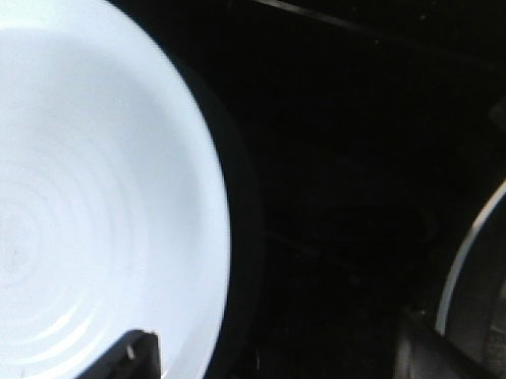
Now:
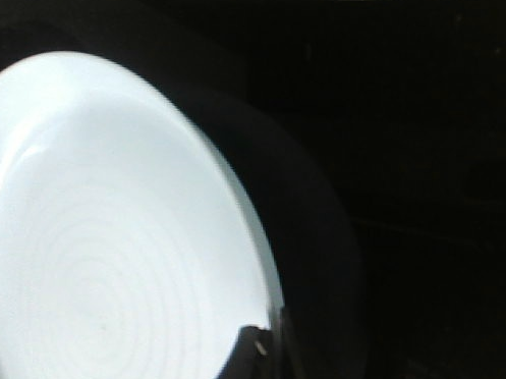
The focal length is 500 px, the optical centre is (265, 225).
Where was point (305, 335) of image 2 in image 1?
on the gripper
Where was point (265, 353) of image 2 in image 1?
on the gripper
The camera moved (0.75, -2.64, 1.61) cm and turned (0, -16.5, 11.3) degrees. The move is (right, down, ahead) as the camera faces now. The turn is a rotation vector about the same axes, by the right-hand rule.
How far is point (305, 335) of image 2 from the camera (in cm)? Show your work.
Match in image 1: it moves with the camera, so can't triangulate
Depth ≈ 10.5 cm
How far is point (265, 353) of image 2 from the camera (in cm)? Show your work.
Match in image 1: it moves with the camera, so can't triangulate
Depth ≈ 9.7 cm
